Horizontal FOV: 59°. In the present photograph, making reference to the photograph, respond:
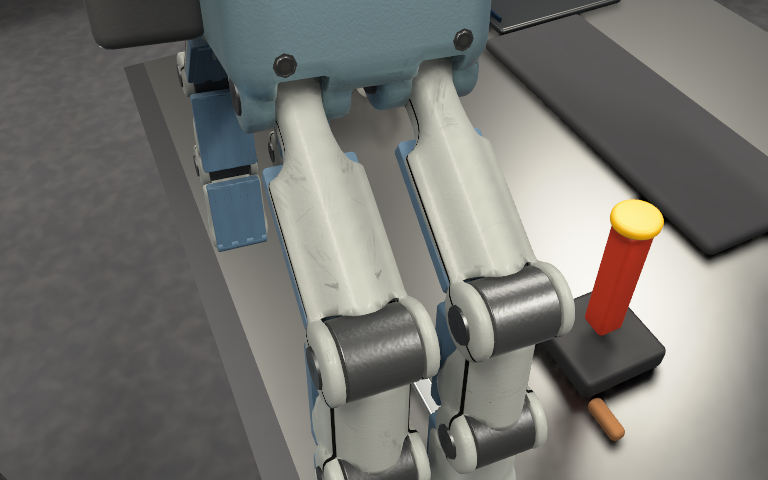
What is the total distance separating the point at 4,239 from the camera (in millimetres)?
1840

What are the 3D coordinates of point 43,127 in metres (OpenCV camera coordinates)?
(-1.098, -0.363, 2.183)

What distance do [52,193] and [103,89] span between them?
522 millimetres

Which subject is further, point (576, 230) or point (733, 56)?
point (733, 56)

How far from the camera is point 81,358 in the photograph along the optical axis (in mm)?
1564

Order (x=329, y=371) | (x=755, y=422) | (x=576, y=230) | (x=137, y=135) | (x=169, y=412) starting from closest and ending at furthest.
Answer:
(x=329, y=371) → (x=755, y=422) → (x=576, y=230) → (x=169, y=412) → (x=137, y=135)

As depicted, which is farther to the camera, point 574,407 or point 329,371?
point 574,407

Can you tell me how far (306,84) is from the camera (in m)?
0.127

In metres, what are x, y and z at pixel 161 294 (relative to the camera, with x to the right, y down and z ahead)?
(-0.554, 0.136, 1.686)

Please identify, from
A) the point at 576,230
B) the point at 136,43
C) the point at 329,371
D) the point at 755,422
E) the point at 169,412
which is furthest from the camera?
the point at 169,412

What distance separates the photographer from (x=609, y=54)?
978 millimetres

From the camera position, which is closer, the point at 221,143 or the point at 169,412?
the point at 221,143

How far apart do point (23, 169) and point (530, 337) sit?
2.230 m

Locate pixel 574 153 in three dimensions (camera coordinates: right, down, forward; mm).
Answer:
(242, -110, 859)

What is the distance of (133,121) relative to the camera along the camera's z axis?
218.6 cm

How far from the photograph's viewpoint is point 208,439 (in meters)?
1.413

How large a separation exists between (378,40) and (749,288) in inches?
27.49

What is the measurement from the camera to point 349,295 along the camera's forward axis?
0.382 feet

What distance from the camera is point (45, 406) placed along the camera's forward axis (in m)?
1.482

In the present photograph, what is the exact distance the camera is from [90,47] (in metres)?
2.512

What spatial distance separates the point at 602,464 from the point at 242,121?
542mm

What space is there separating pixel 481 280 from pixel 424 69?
0.044 meters

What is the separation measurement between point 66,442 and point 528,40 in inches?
47.73
